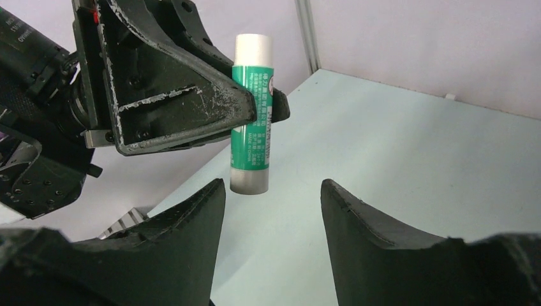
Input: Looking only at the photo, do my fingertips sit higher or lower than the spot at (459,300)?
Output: higher
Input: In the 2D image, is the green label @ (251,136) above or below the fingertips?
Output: above
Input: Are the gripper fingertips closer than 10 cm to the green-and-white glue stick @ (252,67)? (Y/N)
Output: Y
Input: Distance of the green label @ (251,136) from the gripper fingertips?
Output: 4 cm
